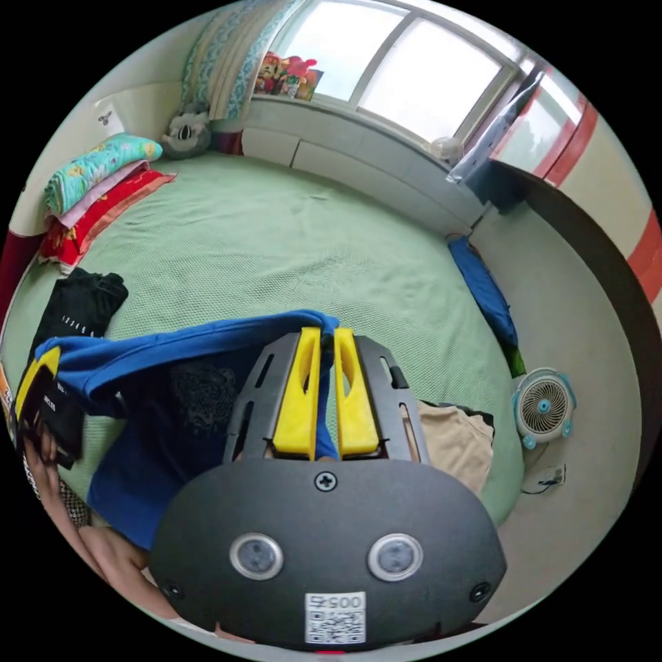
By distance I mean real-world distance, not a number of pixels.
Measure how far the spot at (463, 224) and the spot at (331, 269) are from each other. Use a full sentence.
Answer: The Euclidean distance from the spot at (463, 224) to the spot at (331, 269) measures 136.2cm.
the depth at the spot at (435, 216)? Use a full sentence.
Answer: The distance between the camera and the spot at (435, 216) comes out to 115.5cm.
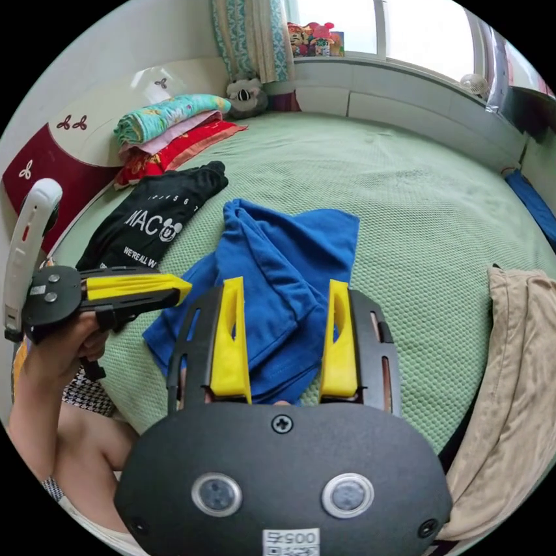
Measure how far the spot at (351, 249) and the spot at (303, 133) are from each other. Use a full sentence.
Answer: The Euclidean distance from the spot at (351, 249) to the spot at (303, 133) measures 76.1cm.
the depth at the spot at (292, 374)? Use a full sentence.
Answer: The distance between the camera and the spot at (292, 374) comes out to 17.9cm.
